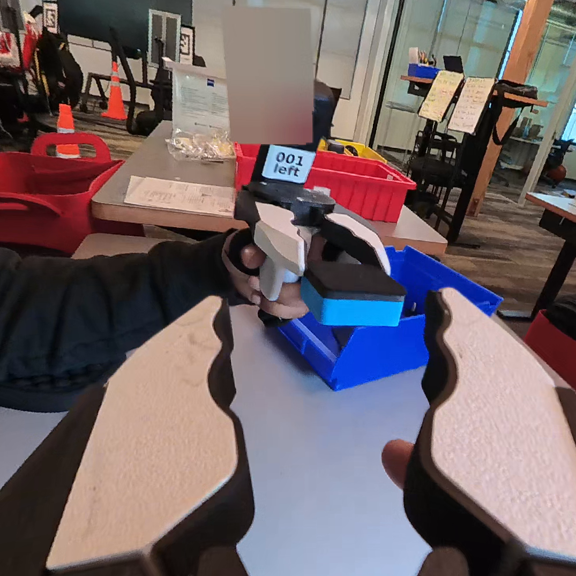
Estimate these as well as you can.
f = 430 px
hey which is further back, the spot at pixel x=333, y=302 or the spot at pixel x=227, y=456
The spot at pixel x=333, y=302
hey which is further back, the spot at pixel x=49, y=371 or the spot at pixel x=127, y=496
The spot at pixel x=49, y=371
hey which is further back, the spot at pixel x=186, y=138 or the spot at pixel x=122, y=326
The spot at pixel x=186, y=138
Can you tell how far the spot at pixel x=124, y=414 is from the camera?
85 mm
